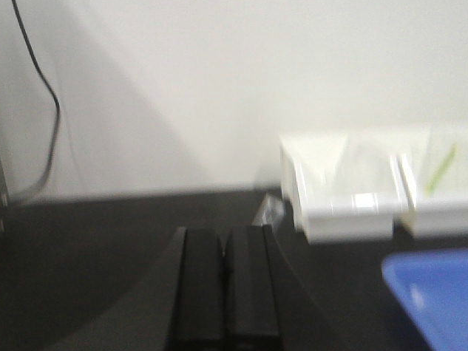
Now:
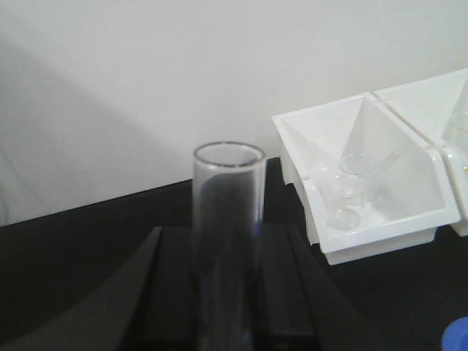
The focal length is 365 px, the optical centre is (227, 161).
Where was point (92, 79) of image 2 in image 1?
[152, 90]
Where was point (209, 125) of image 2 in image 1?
[229, 143]
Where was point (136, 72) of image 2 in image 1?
[185, 91]
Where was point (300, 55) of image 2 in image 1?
[307, 103]
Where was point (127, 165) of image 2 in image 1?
[158, 164]
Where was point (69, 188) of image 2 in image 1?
[107, 174]
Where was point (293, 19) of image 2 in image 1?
[305, 75]
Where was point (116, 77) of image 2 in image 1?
[170, 92]
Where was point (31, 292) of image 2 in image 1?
[62, 231]
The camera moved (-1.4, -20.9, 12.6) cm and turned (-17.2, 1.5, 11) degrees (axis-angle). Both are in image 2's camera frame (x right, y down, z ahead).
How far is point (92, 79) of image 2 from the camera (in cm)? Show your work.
Match in image 1: (152, 90)
Lens distortion: small
With the camera's turn undone = (152, 90) rotated by (17.2, -1.5, -11) degrees = (108, -15)
Disparity in y = -15 − 79 = -94 px
Pixels from centre = -15 − 161 = -176 px
Depth = (focal length × move down − pixels from centre × move ahead) ÷ disparity = (365 × (-20.9) − (-176) × 12.6) ÷ (-94) = (-7628.5 − (-2217.6)) ÷ (-94) = -5410.9 ÷ (-94) = 57.6 cm
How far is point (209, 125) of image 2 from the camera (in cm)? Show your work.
Match in image 1: (229, 143)
Lens distortion: small
With the camera's turn undone = (229, 143) rotated by (17.2, -1.5, -11) degrees = (205, 30)
Disparity in y = 30 − 125 = -95 px
Pixels from centre = 30 − 161 = -131 px
Depth = (focal length × move down − pixels from centre × move ahead) ÷ disparity = (365 × (-20.9) − (-131) × 12.6) ÷ (-95) = (-7628.5 − (-1650.6)) ÷ (-95) = -5977.9 ÷ (-95) = 62.9 cm
